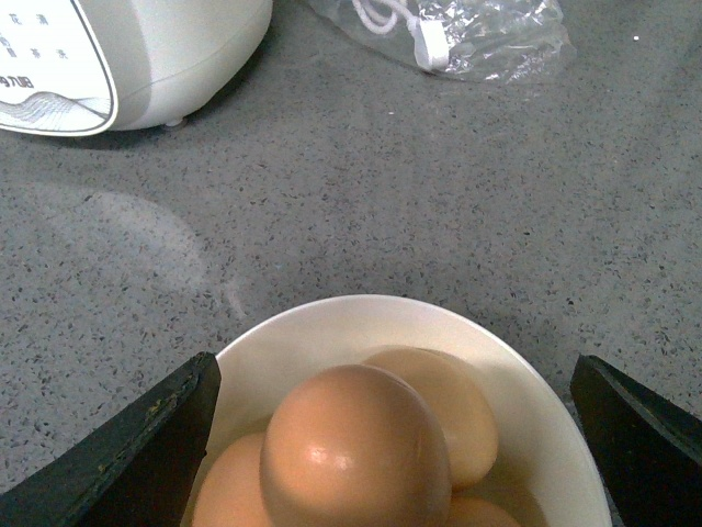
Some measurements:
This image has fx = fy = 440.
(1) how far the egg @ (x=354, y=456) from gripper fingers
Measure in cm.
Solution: 3 centimeters in a straight line.
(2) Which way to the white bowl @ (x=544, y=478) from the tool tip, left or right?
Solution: Pretty sure it's right.
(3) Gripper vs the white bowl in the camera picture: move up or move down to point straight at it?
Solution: Move down in the image.
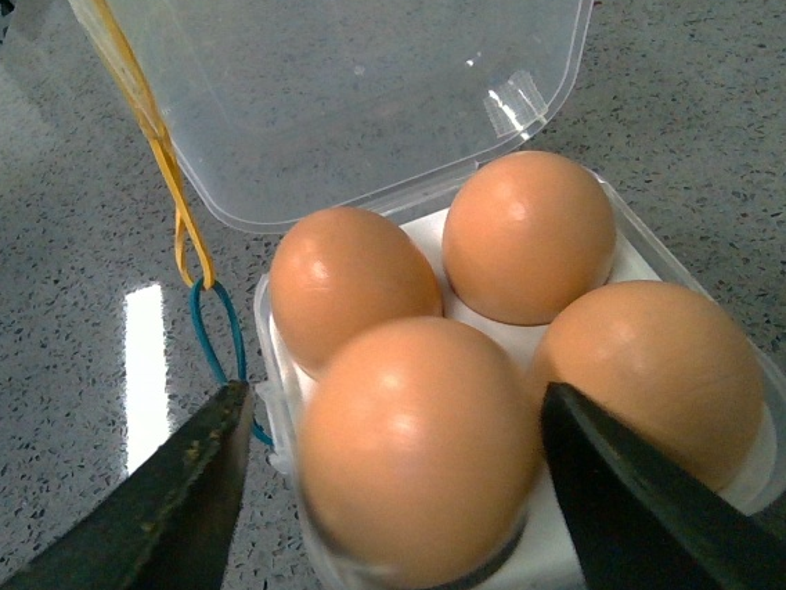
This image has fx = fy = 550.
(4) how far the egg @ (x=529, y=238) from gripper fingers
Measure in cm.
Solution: 5 centimeters in a straight line.
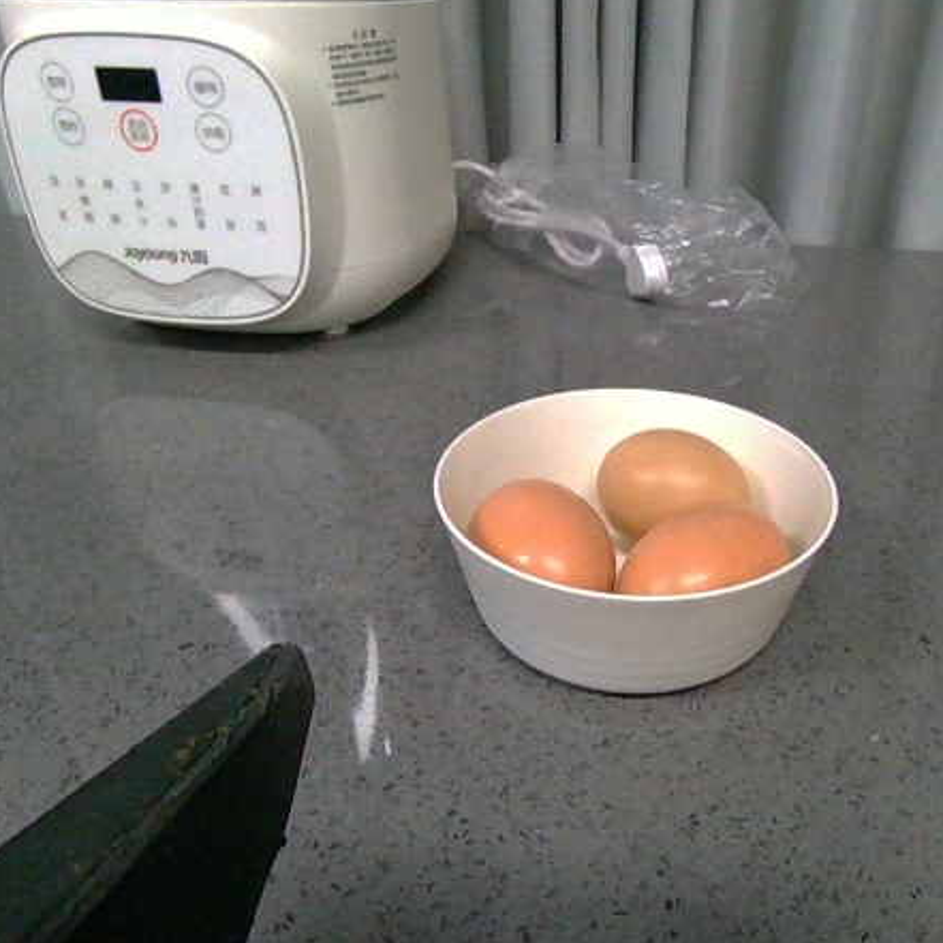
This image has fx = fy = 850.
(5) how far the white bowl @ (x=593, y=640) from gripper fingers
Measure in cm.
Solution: 12 centimeters in a straight line.
